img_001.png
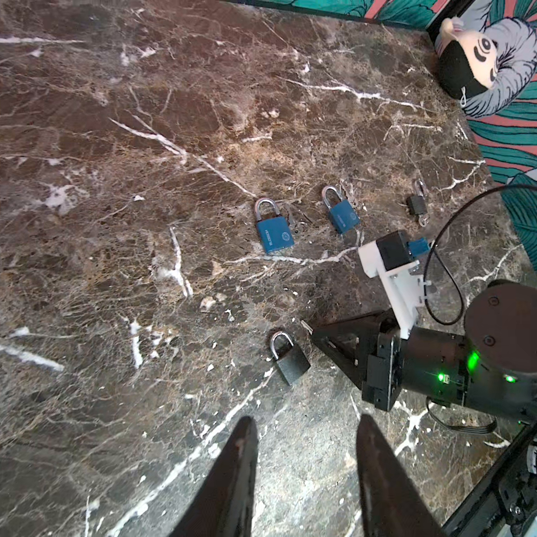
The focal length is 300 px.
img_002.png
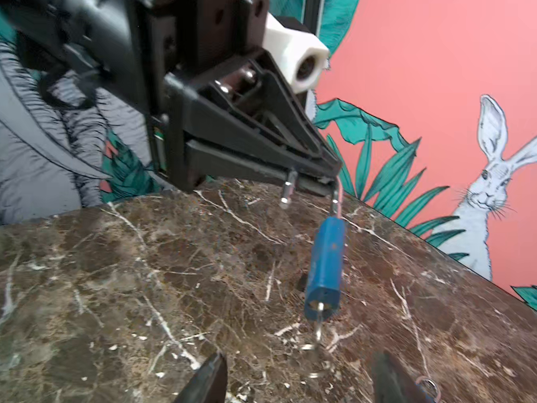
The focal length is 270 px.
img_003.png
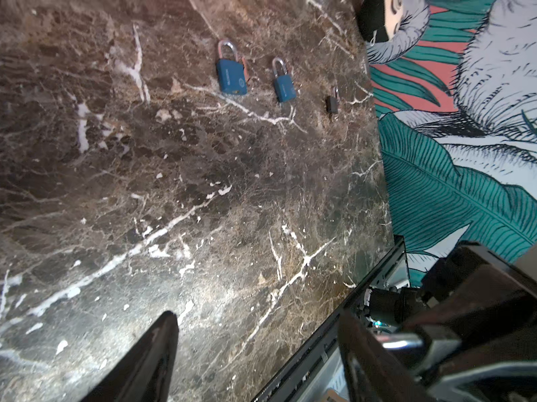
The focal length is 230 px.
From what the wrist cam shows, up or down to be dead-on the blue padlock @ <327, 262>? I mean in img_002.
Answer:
up
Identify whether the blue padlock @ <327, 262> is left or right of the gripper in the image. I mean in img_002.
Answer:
right
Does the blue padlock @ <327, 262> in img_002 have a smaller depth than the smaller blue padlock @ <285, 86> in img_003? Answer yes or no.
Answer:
yes
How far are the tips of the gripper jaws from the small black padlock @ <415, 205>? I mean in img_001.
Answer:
~17.4 inches
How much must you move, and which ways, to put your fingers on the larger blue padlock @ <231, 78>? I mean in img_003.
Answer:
left by 1.1 inches, up by 3.2 inches and forward by 9.9 inches
